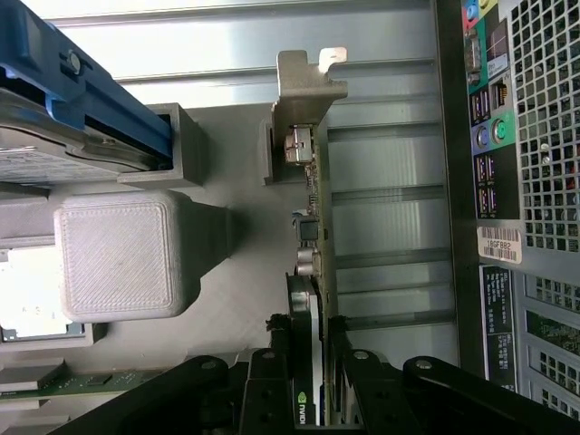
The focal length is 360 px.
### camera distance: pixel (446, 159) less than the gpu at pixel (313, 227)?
No

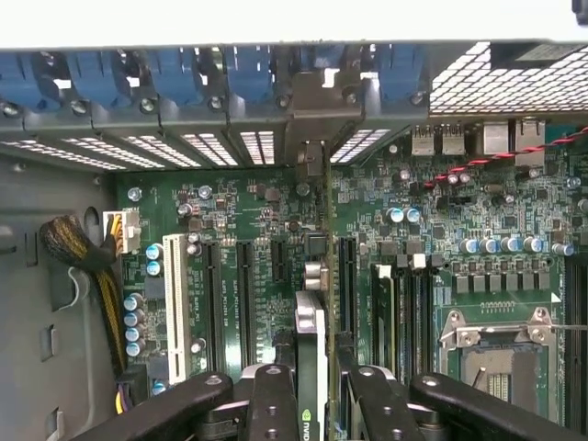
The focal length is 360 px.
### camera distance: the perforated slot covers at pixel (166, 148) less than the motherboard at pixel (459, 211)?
Yes

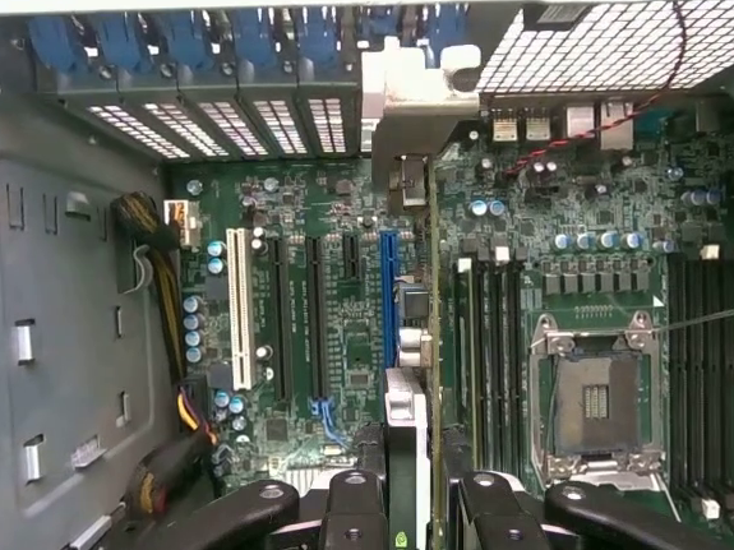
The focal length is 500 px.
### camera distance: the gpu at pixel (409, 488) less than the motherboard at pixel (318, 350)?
Yes

